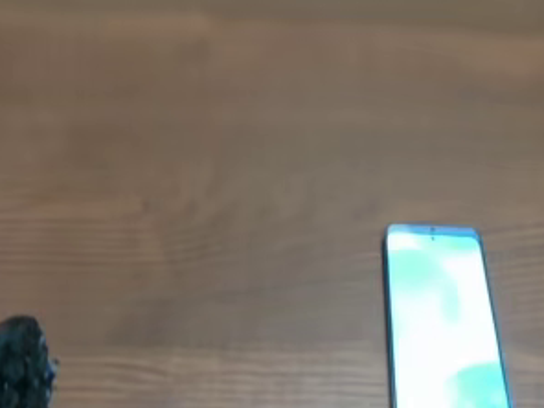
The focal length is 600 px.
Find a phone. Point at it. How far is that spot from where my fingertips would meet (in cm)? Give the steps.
Where the fingertips would meet: at (335, 352), depth ≈ 9.5 cm
Phone: at (447, 379), depth ≈ 38.5 cm
Forward = object depth − fingertip depth = 38.5 − 9.5 = 29.0 cm
Right of the fingertips ≈ 6.9 cm
Down from the fingertips ≈ 12.1 cm
Straight-line distance = √(forward² + right² + down²) = √(29.0² + 6.9² + 12.1²) = 32.2 cm
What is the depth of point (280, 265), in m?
0.438
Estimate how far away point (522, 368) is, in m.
0.403
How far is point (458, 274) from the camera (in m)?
0.440
